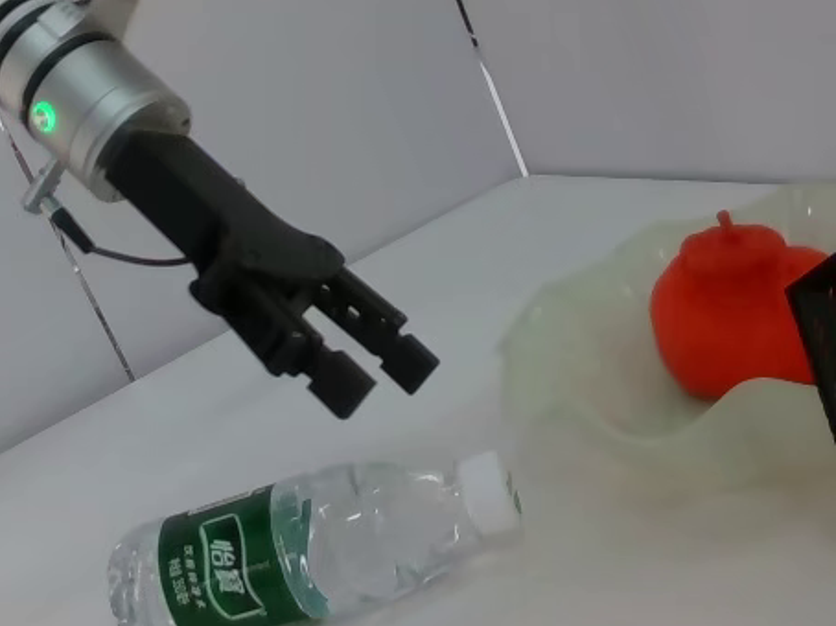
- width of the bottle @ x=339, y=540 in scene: 5.9 cm.
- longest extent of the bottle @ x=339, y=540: 18.1 cm.
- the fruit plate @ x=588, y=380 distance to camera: 53.8 cm.
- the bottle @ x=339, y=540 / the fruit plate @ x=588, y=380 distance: 15.8 cm.
